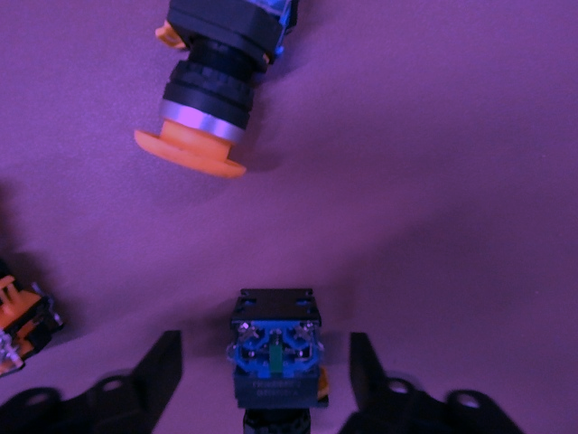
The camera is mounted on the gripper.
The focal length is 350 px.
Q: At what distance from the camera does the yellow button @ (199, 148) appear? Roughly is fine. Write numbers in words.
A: Eleven centimetres
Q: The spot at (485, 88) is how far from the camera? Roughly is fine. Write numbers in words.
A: Fourteen centimetres
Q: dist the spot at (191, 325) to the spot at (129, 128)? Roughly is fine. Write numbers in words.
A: Nine centimetres
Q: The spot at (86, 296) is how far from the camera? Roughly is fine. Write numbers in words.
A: Fifteen centimetres
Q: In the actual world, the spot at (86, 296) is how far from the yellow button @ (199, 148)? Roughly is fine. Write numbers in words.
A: Nine centimetres
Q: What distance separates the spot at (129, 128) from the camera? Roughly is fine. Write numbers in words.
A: Fourteen centimetres
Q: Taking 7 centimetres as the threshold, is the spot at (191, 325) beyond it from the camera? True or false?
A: True
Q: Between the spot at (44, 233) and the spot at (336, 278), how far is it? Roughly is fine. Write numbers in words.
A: Thirteen centimetres
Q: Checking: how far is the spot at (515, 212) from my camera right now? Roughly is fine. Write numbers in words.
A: Fifteen centimetres
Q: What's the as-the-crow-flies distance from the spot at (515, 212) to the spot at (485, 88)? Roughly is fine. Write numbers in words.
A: Five centimetres
